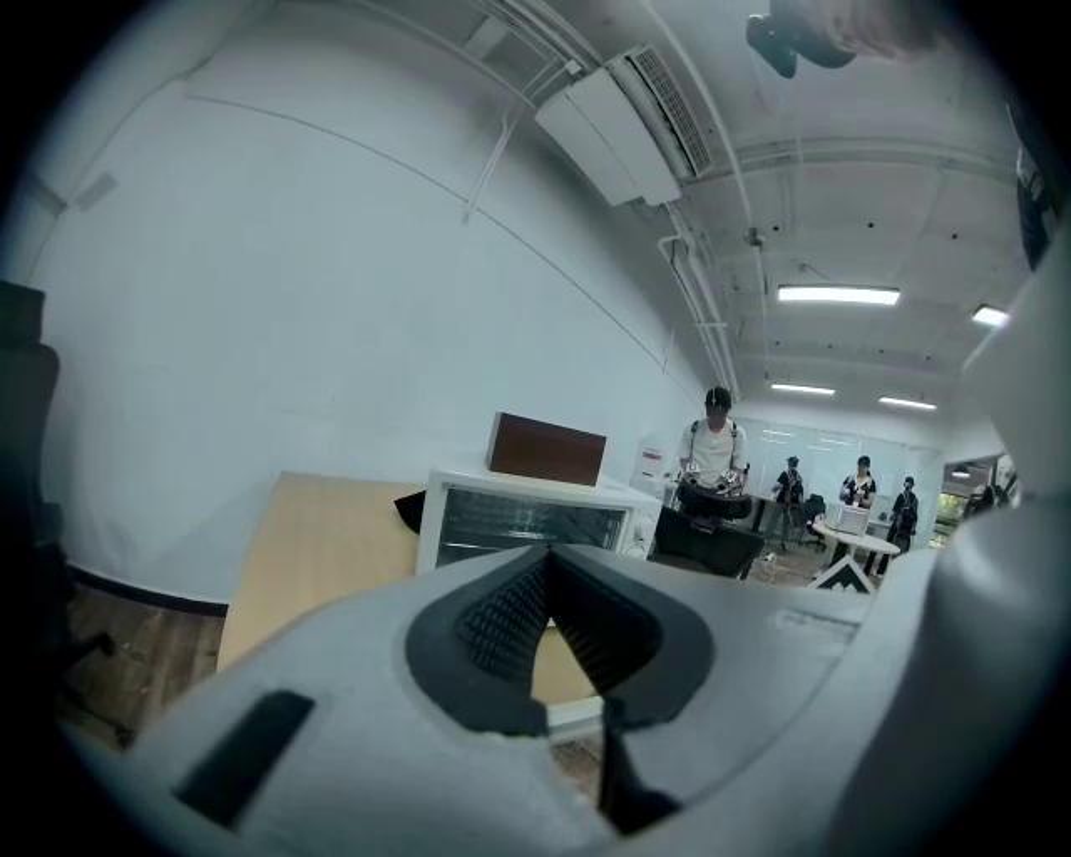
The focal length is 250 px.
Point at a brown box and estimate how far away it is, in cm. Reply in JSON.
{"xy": [526, 447], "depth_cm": 42.0}
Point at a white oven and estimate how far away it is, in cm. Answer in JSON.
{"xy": [477, 513], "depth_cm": 58.9}
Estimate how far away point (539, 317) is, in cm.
145.0
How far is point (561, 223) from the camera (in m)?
1.456
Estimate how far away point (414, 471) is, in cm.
106.8
